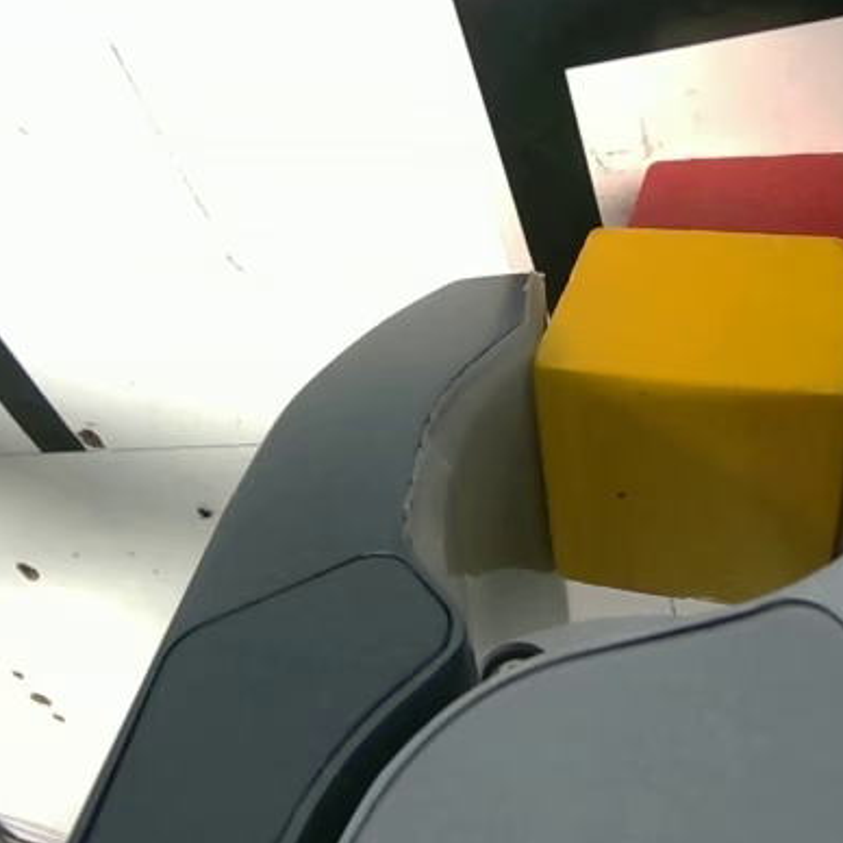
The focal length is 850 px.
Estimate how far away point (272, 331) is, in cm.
22.4
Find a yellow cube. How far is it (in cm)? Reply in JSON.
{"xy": [694, 376], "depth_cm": 10.1}
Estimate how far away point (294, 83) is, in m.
0.179
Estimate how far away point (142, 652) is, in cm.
35.3
